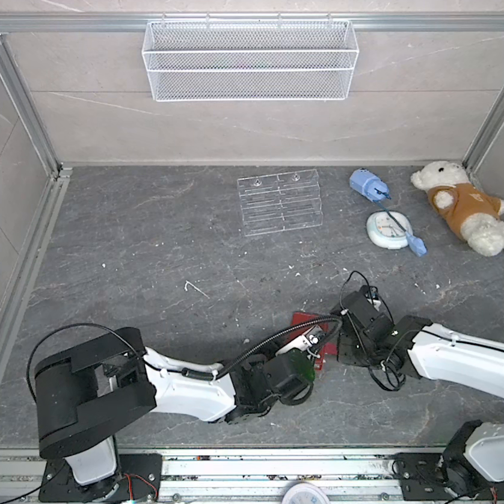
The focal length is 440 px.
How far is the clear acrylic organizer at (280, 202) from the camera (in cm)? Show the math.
Opposite edges: (277, 173), (284, 230)
Physical size ≈ 14.2 cm
Size in the image = √((284 − 277)² + (230 − 173)²) = 57 px
Distance from the camera = focal length × physical size / size in the image = 440 × 14.2 / 57 = 109.6 cm
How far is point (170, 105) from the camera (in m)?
1.11
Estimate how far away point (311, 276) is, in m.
1.01
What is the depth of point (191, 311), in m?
0.95
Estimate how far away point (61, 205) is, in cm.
115.4
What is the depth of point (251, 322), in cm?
93.7
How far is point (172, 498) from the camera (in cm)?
73.4
